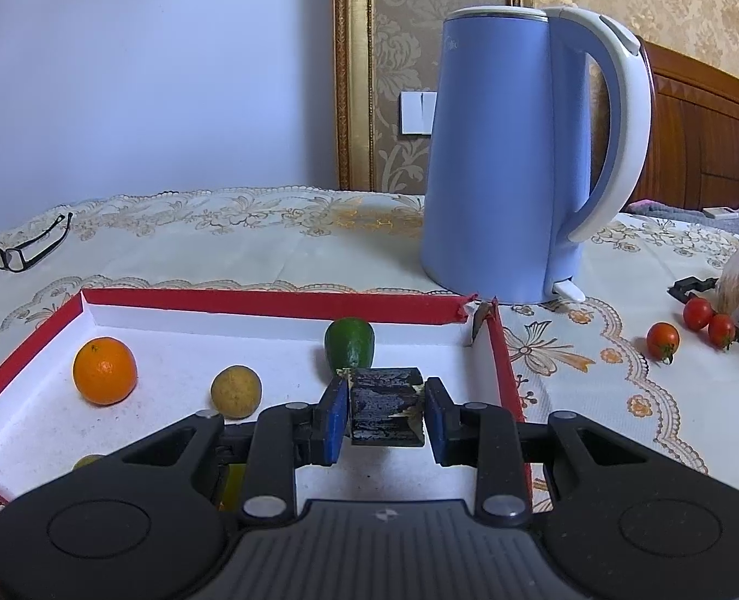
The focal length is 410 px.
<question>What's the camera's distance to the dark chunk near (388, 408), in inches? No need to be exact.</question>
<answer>around 5 in</answer>
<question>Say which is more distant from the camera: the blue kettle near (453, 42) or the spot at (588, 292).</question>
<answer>the spot at (588, 292)</answer>
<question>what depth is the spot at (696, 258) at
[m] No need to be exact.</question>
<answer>around 0.39 m</answer>
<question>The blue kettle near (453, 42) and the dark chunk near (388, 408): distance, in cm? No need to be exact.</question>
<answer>around 28 cm</answer>
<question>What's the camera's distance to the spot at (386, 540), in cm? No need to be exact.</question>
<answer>around 5 cm</answer>
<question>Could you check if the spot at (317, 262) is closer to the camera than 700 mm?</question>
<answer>yep</answer>
